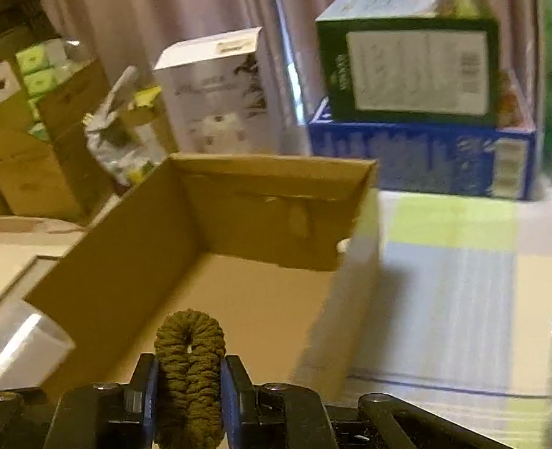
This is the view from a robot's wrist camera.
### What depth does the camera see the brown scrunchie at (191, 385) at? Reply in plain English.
That's 11.7 centimetres.

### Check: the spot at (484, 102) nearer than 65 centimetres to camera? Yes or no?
Yes

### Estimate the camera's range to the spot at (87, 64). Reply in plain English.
Looks like 129.3 centimetres.

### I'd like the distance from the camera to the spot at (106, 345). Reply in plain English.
I'd say 39.1 centimetres.

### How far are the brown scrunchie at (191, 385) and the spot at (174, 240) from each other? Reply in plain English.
About 37.3 centimetres, straight-line.

